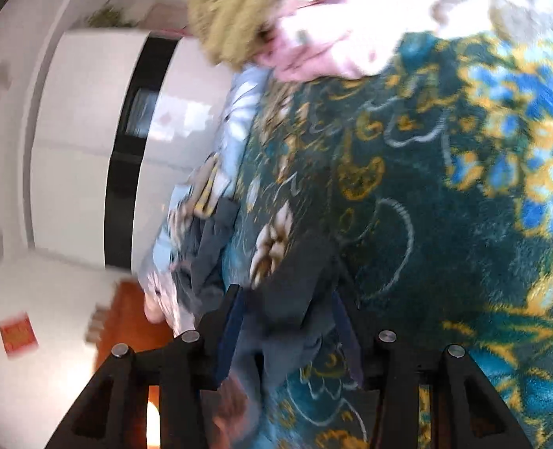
**Next: the point at column 166, row 177 or the point at column 147, row 359, which is closer to the camera?**
point at column 147, row 359

**How far is the point at column 383, row 274 from where the picture was taken? I need it in cm. No need to be exact. Leave out the unit.**
11

**Need to know the nearer one: the point at column 402, row 308 or the point at column 111, row 153.**
point at column 402, row 308

**When you look at this photo, can you tell me which of the two, the point at column 114, row 63 or the point at column 443, row 261, is positioned farther away from the camera that took it?**
point at column 114, row 63

**If you stretched a string from the point at column 111, row 153 straight to the point at column 147, row 359, how long would it be? I need it in cm. No need to be exact. Leave out the unit.**
172

**Kindly provide the distance between the point at column 166, row 177 and the point at column 383, row 274. I need it in cm. No need to be exact. Leave out the unit.**
162

